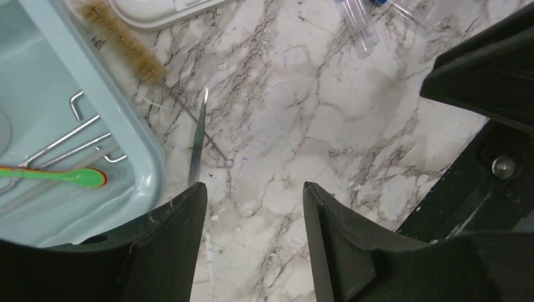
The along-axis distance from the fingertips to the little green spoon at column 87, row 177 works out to 2.7 inches.
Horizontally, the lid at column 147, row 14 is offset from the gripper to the left.
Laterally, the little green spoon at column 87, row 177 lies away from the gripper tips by 6.5 inches to the left.
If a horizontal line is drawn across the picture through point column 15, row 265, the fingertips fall above it.
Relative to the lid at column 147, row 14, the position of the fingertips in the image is lower.
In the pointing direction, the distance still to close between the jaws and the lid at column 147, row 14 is 7.2 inches.
